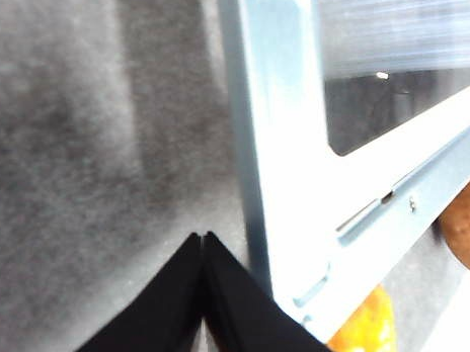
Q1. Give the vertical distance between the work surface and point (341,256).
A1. About 1.7 in.

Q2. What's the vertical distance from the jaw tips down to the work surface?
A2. About 0.7 in.

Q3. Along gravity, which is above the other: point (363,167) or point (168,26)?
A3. Point (363,167).

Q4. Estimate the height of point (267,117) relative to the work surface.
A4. About 1.6 in.

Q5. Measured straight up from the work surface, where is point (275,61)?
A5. About 1.6 in.

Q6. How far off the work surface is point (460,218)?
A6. About 0.7 in.

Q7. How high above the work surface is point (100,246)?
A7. About 0.0 in.

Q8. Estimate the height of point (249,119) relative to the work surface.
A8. About 1.5 in.

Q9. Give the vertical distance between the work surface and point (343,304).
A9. About 1.8 in.

